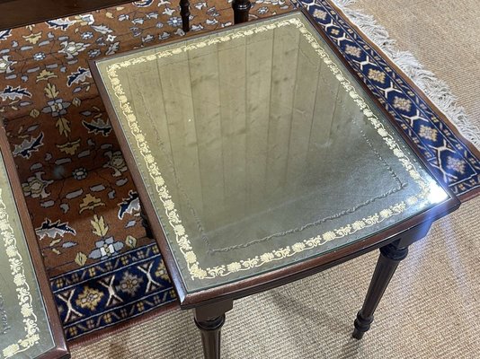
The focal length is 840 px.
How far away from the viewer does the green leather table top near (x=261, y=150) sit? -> I'd say 117.8 cm.
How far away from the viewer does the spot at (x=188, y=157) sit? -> I'd say 116.2 cm.
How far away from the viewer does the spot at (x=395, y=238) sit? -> I'd say 109.2 cm.
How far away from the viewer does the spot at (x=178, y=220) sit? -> I'd say 109.2 cm.
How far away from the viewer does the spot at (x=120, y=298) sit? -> I'd say 137.6 cm.
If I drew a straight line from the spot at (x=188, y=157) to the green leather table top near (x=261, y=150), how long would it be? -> Roughly 10.3 cm.
